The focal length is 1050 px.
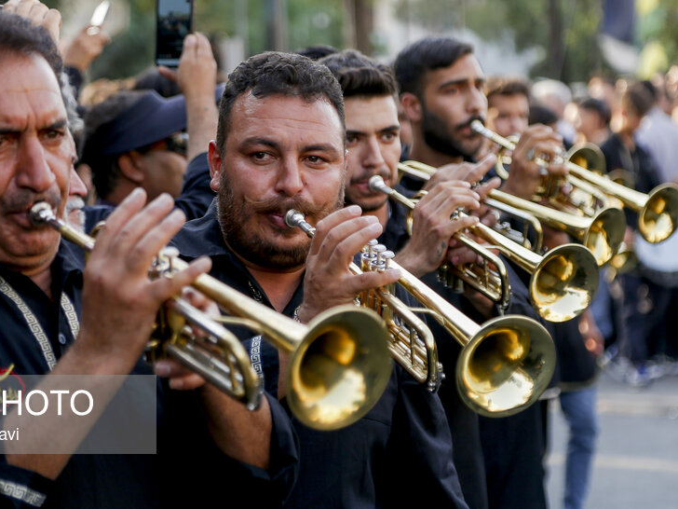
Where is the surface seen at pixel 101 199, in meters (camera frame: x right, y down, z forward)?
(-0.94, -0.22, 4.13)

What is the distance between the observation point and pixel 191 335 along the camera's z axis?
1.73 m

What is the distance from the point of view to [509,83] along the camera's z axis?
5698 mm

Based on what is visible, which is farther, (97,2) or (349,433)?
(97,2)

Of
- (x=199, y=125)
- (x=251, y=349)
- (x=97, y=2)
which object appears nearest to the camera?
(x=251, y=349)

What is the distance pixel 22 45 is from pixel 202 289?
558mm

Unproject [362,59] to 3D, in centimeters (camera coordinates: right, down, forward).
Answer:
(8, -62, 332)

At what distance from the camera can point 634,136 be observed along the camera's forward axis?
867cm

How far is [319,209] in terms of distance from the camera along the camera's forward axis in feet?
7.77

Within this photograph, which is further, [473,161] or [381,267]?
[473,161]

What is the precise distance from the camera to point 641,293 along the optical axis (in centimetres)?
875

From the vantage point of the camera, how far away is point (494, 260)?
3.08 meters

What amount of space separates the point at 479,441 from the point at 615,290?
6.32 m

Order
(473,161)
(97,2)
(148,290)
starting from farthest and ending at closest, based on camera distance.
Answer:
1. (97,2)
2. (473,161)
3. (148,290)

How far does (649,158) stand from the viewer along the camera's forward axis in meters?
8.48

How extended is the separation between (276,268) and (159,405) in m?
0.55

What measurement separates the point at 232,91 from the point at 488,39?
3351 centimetres

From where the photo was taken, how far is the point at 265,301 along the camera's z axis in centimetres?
233

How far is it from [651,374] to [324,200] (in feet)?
22.4

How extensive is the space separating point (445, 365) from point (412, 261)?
43cm

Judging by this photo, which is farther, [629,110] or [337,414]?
[629,110]

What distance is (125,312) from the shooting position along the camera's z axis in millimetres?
1576

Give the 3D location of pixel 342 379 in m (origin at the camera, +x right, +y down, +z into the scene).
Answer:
(0.01, 0.22, 1.87)
